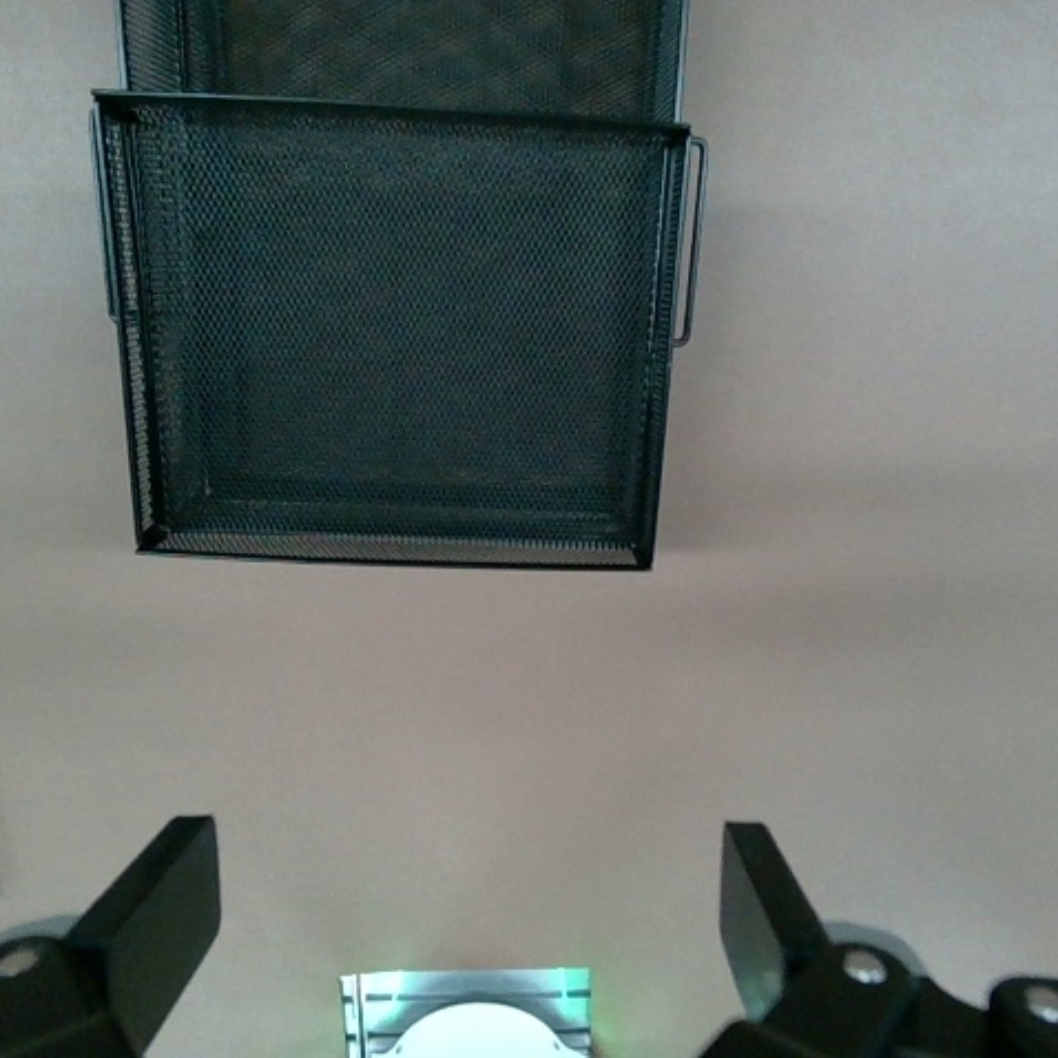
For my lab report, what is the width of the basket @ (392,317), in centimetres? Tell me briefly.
roughly 25.2 cm
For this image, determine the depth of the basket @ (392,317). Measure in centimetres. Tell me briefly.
About 44.0 cm from the camera.
